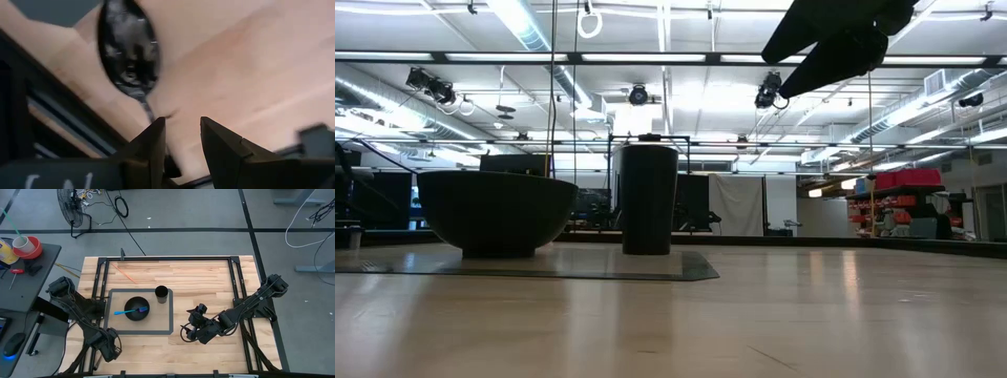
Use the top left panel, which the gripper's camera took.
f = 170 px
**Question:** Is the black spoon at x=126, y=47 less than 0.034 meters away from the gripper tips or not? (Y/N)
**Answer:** N

